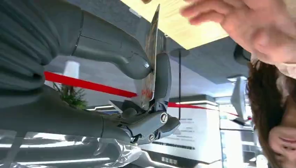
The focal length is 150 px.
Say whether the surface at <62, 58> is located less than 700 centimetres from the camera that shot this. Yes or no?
yes
